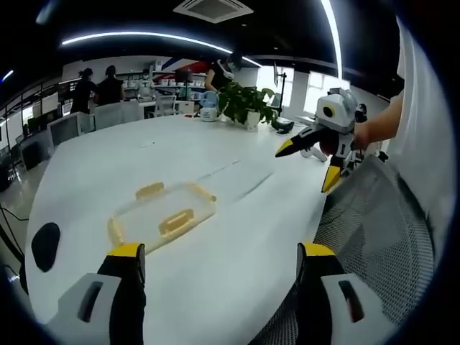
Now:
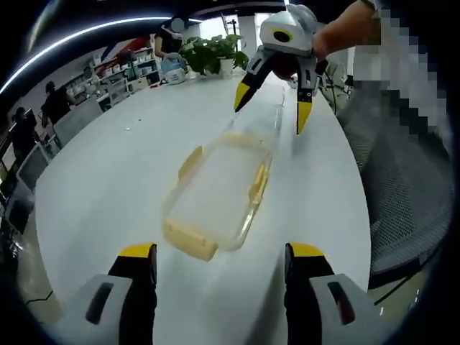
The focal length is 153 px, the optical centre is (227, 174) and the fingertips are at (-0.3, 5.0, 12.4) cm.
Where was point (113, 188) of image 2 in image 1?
[104, 184]
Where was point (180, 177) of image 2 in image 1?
[137, 197]
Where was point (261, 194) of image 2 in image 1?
[179, 235]
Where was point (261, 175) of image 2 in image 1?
[179, 220]
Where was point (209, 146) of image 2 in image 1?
[175, 185]
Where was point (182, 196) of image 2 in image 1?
[133, 210]
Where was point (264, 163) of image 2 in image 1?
[192, 213]
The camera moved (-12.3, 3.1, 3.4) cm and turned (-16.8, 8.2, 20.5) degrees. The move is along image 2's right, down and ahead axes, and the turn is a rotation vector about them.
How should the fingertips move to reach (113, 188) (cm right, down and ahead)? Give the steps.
Same point in image 1: (104, 184)
Lens distortion: too large to triangulate
Depth ≈ 21.6 cm
Right of the camera ≈ -20.3 cm
Down from the camera ≈ 2.5 cm
Offset = (right, down, depth) − fingertips = (-20.3, 2.5, 21.6) − (-0.3, 5.0, 12.4) = (-20.0, -2.5, 9.2) cm
If I closed now, would that point be between the fingertips? no
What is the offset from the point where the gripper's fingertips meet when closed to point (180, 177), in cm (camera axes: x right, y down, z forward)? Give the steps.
Same point in image 1: (137, 197)
Lens distortion: too large to triangulate
Depth ≈ 19.3 cm
Right of the camera ≈ -6.1 cm
Down from the camera ≈ 0.4 cm
Offset = (right, down, depth) − fingertips = (-6.1, 0.4, 19.3) − (-0.3, 5.0, 12.4) = (-5.8, -4.6, 6.9) cm
If I closed now, would that point be between the fingertips? no
